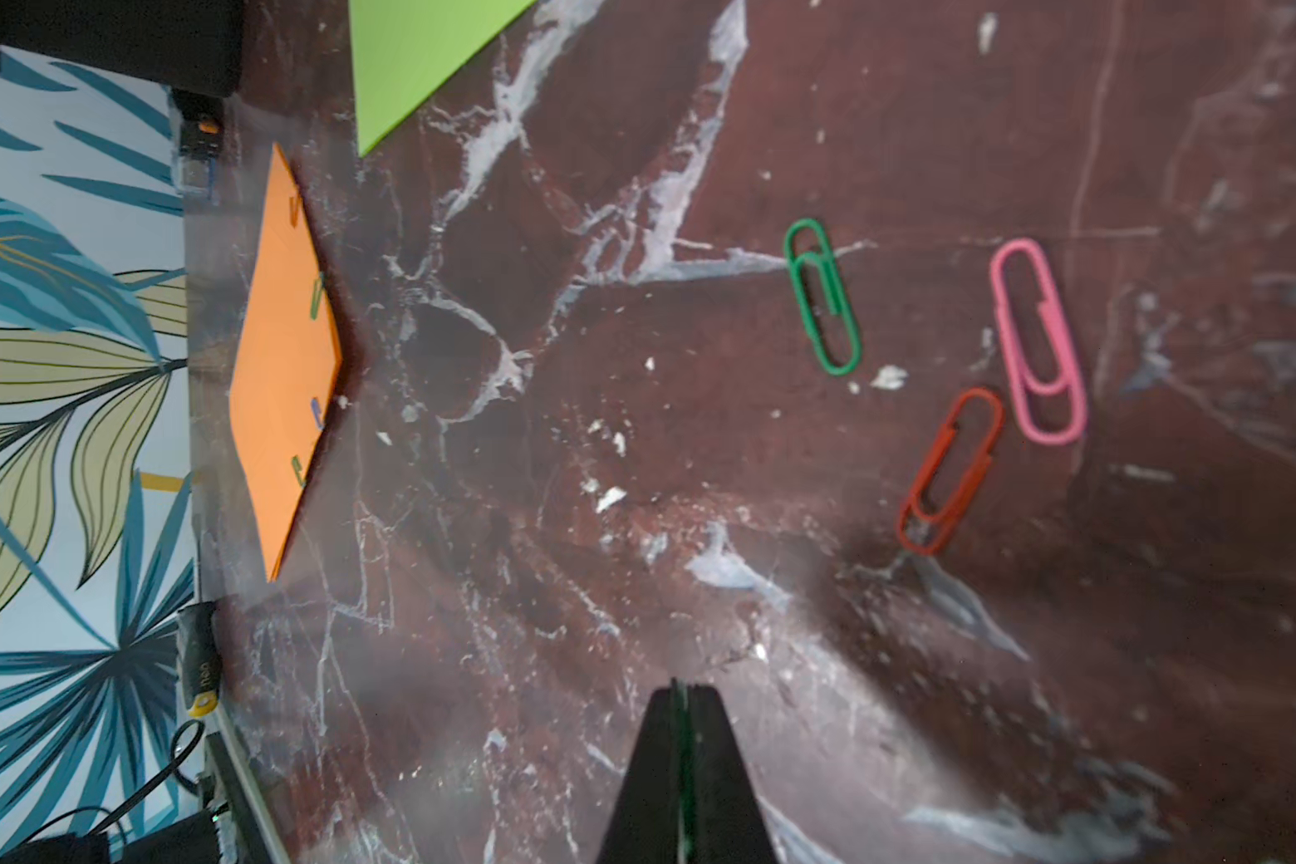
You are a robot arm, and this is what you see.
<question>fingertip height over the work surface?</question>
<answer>2.7 cm</answer>
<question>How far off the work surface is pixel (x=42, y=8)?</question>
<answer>8.7 cm</answer>
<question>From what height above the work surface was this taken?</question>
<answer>9.7 cm</answer>
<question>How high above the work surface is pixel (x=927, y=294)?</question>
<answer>0.0 cm</answer>
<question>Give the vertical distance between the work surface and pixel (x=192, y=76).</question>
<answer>2.4 cm</answer>
